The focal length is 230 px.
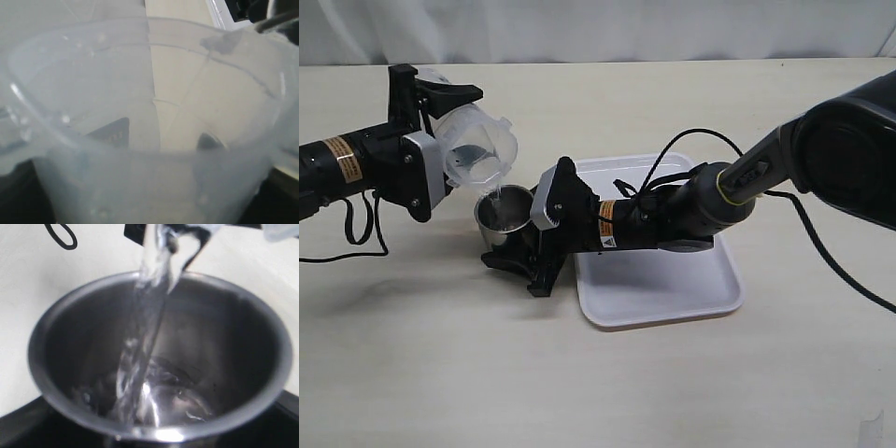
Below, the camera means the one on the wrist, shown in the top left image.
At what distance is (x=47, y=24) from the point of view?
53.0 centimetres

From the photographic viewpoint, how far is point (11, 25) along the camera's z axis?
1.638 feet

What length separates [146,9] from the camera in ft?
2.035

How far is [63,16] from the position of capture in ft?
1.815

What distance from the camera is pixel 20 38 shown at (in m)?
0.492

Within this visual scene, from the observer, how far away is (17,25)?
50.3 centimetres

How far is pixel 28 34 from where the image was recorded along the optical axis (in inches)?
19.78

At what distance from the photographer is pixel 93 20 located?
1.886ft

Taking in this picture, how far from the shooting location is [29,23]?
0.515m
